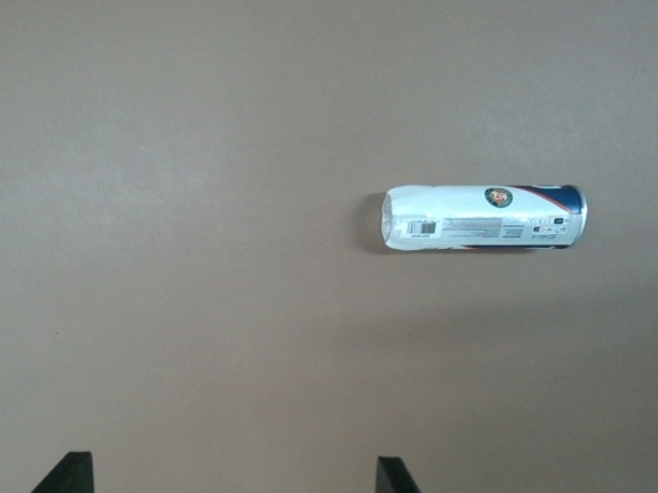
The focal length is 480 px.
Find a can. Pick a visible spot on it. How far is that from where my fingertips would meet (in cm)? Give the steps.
Where the fingertips would meet: at (235, 484), depth ≈ 16.4 cm
Can: at (481, 216), depth ≈ 52.8 cm
Forward = object depth − fingertip depth = 52.8 − 16.4 = 36.4 cm
Right of the fingertips ≈ 24.9 cm
Down from the fingertips ≈ -15.8 cm
Total distance = √(forward² + right² + down²) = √(36.4² + 24.9² + (-15.8)²) = 46.8 cm
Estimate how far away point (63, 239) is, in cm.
62.6
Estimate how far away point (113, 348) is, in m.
0.650
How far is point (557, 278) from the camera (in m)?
0.611
